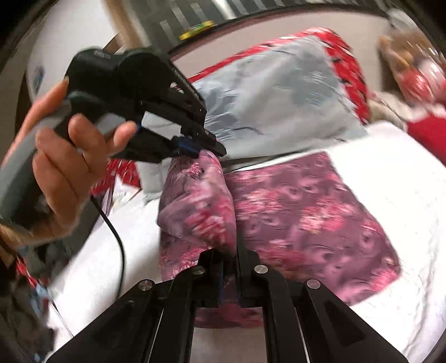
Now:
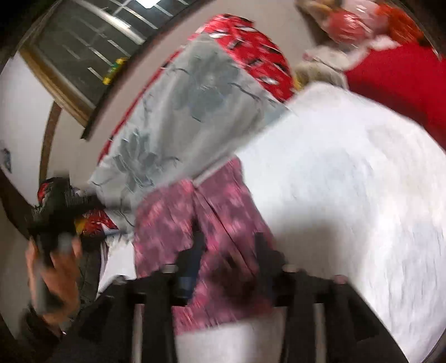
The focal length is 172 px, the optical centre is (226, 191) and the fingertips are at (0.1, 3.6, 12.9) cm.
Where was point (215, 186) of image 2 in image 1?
[307, 169]
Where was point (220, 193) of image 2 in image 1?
[318, 177]
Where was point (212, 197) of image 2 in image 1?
[305, 178]
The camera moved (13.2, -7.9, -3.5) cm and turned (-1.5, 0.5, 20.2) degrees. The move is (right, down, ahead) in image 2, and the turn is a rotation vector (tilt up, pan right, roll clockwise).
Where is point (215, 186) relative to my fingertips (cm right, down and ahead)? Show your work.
Same point in image 1: (307, 169)
Lens distortion: too large to triangulate
Depth by eye ~ 29.4 cm
Right of the camera = (x - centre x) * depth / focal length = (215 - 226) * 29.4 / 172 = -1.9 cm
Down from the camera = (y - centre y) * depth / focal length = (186 - 191) * 29.4 / 172 = -0.9 cm
Offset = (right, down, depth) - fingertips = (-1.9, -0.9, 29.4) - (0.1, 3.6, 12.9) = (-2.0, -4.5, 16.5) cm
Between the fingers? no
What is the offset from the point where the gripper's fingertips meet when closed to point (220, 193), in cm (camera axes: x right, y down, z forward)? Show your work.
Same point in image 1: (318, 177)
Lens distortion: too large to triangulate
Depth by eye ~ 27.0 cm
Right of the camera = (x - centre x) * depth / focal length = (220 - 226) * 27.0 / 172 = -0.9 cm
Down from the camera = (y - centre y) * depth / focal length = (193 - 191) * 27.0 / 172 = 0.3 cm
Offset = (right, down, depth) - fingertips = (-0.9, 0.3, 27.0) - (0.1, 3.6, 12.9) = (-1.0, -3.3, 14.1) cm
Between the fingers? no
